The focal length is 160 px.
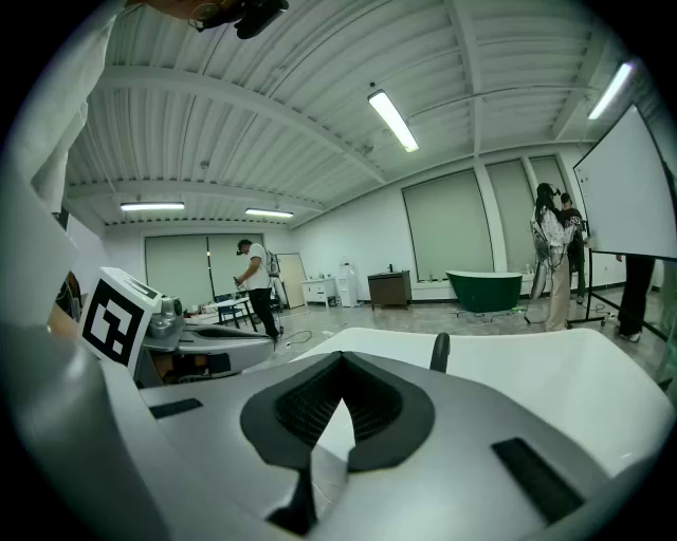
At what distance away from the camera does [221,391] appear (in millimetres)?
51

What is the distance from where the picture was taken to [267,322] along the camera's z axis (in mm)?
2343
